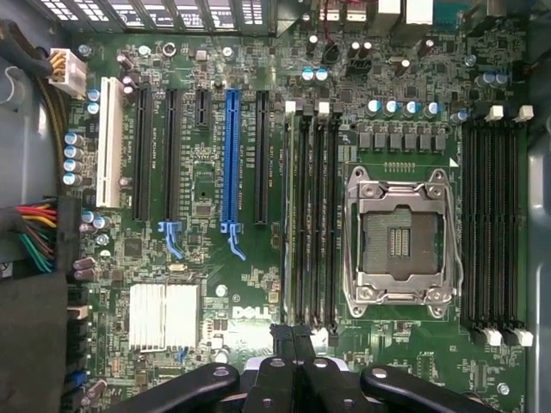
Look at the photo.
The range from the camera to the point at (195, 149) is 24 centimeters.
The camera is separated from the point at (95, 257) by 24 centimeters.
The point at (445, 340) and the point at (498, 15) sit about 22 centimeters from each other.
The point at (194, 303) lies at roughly 23 centimeters from the camera.
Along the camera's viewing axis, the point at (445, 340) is 24 centimeters out.
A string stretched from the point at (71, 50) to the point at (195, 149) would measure 11 centimeters.
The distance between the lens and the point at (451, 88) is 24 centimeters.
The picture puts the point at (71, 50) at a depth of 24 centimeters.
